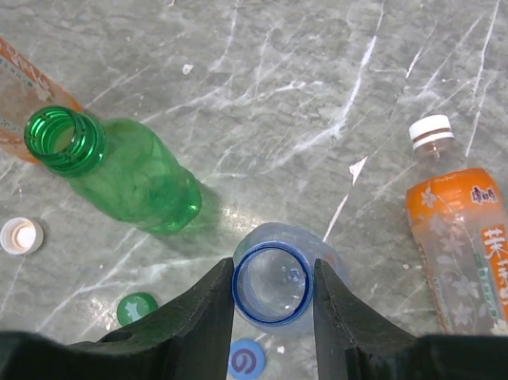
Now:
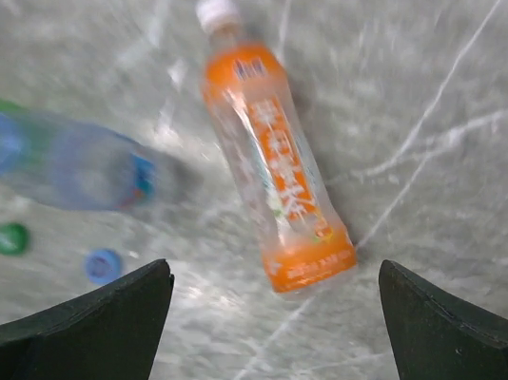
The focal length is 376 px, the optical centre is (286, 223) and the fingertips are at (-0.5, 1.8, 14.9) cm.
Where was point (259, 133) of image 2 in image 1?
[491, 261]
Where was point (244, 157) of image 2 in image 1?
[466, 279]
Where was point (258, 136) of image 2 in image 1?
[491, 263]
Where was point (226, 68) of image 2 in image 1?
[461, 190]
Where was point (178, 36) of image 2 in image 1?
[363, 134]
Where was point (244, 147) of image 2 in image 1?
[471, 271]
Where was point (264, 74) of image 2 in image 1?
[496, 203]
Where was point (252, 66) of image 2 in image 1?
[488, 193]
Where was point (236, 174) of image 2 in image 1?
[448, 294]
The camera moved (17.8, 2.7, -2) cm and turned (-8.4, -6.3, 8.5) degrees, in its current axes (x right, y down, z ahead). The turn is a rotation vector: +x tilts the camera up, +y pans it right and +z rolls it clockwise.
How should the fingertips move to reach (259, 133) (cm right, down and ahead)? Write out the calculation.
In image 1: (491, 261)
Lens distortion: small
With the camera's turn undone = (491, 261) rotated by (8.4, 6.3, -8.5) degrees = (548, 170)
Disparity in x = 548 - 259 = 289 px
Pixels from centre = 548 - 286 = 262 px
Depth = (focal length · move right - pixels from centre · move ahead) / disparity = (376 · 17.8 - 262 · (-2)) / 289 = (6692.8 - (-524)) / 289 = 7216.8 / 289 = 25.0 cm
Right of the camera = (x - centre x) · depth / focal length = (259 - 286) · 25.0 / 376 = -1.8 cm
Down from the camera = (y - centre y) · depth / focal length = (133 - 223) · 25.0 / 376 = -6.0 cm
Offset = (right, down, depth) - fingertips = (-1.8, -6.0, 25.0) - (-0.5, 1.8, 14.9) = (-1.3, -7.8, 10.1) cm
Between the fingers? no
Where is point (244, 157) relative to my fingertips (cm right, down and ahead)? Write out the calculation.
In image 1: (466, 279)
Lens distortion: small
With the camera's turn undone = (466, 279) rotated by (8.4, 6.3, -8.5) degrees = (521, 194)
Disparity in x = 521 - 244 = 277 px
Pixels from centre = 521 - 286 = 235 px
Depth = (focal length · move right - pixels from centre · move ahead) / disparity = (376 · 17.8 - 235 · (-2)) / 277 = (6692.8 - (-470)) / 277 = 7162.8 / 277 = 25.9 cm
Right of the camera = (x - centre x) · depth / focal length = (244 - 286) · 25.9 / 376 = -2.9 cm
Down from the camera = (y - centre y) · depth / focal length = (157 - 223) · 25.9 / 376 = -4.5 cm
Offset = (right, down, depth) - fingertips = (-2.9, -4.5, 25.9) - (-0.5, 1.8, 14.9) = (-2.4, -6.3, 11.0) cm
Between the fingers? no
